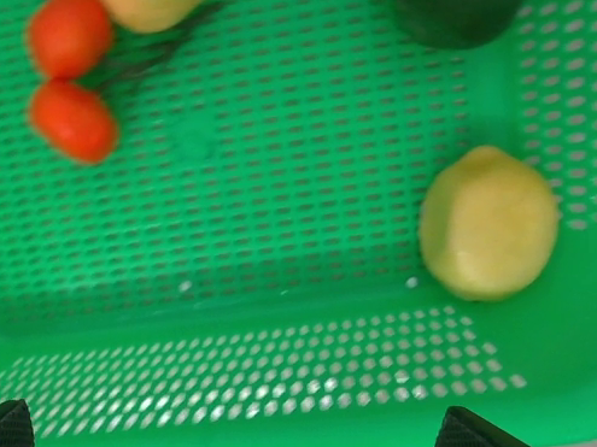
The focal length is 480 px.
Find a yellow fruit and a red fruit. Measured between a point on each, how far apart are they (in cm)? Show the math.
Yellow fruit: pixel (489, 212), depth ≈ 20.2 cm
Red fruit: pixel (70, 34), depth ≈ 20.7 cm
Offset in the image plane ≈ 19.7 cm
Depth offset = 20.7 - 20.2 = 0.5 cm
Distance = √(offset in the image plane² + depth offset²) = √(19.7² + 0.5²) = 19.7 cm
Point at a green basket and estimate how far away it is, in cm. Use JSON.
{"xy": [206, 303], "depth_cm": 26.3}
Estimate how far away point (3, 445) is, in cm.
8.5
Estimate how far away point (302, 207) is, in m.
0.252
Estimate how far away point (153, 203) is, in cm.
25.6
